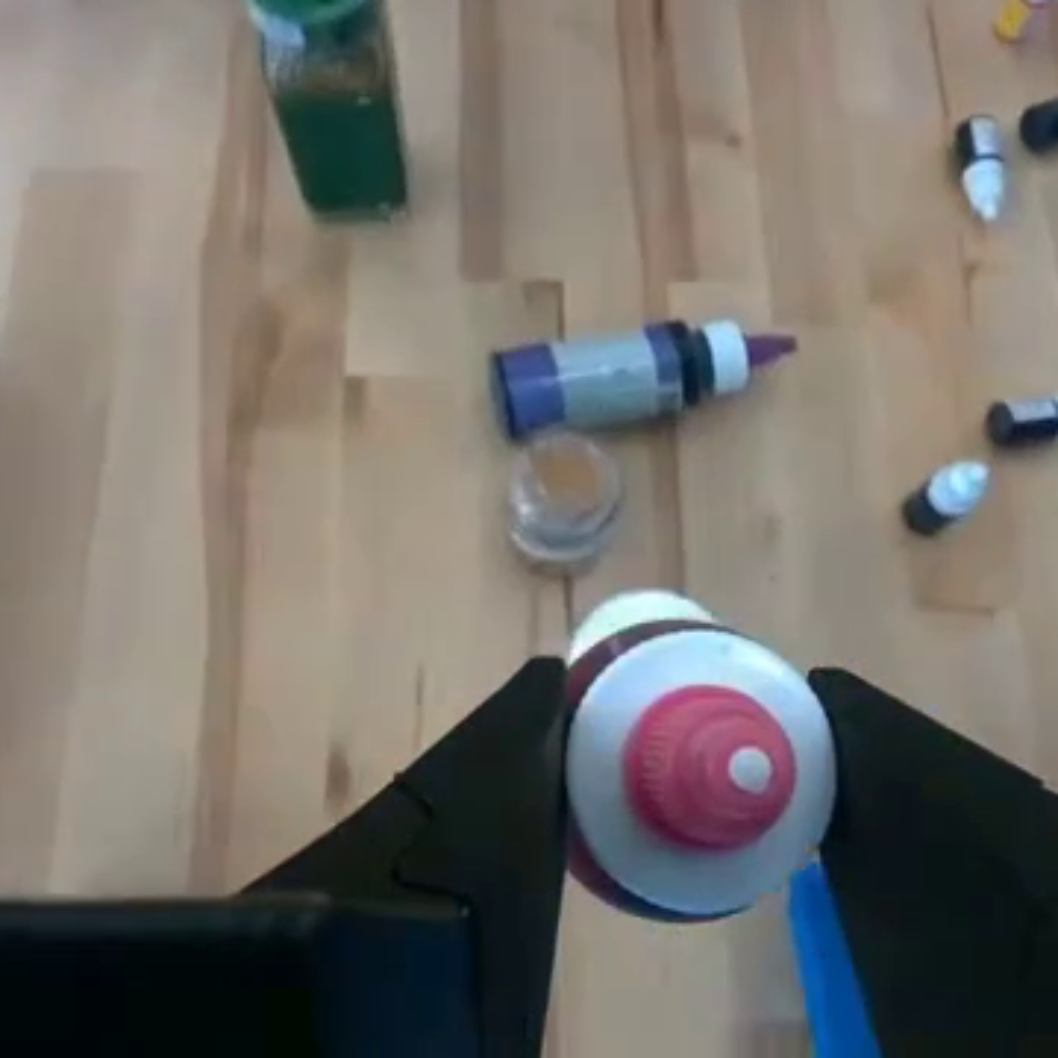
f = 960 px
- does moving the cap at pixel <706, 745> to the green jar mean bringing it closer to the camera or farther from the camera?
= farther
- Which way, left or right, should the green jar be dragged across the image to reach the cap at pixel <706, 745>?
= right
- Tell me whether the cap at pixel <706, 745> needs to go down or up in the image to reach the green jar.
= up
